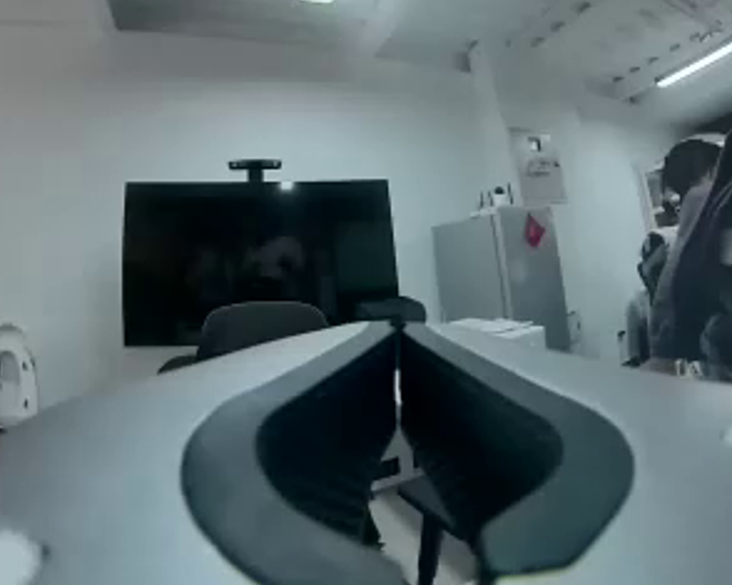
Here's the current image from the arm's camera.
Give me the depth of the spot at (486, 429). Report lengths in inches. 3.5 in
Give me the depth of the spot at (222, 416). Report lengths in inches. 2.9 in
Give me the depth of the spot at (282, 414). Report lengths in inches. 3.1 in
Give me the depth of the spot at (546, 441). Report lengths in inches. 2.8 in
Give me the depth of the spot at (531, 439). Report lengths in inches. 3.0 in
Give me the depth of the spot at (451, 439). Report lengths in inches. 4.0 in
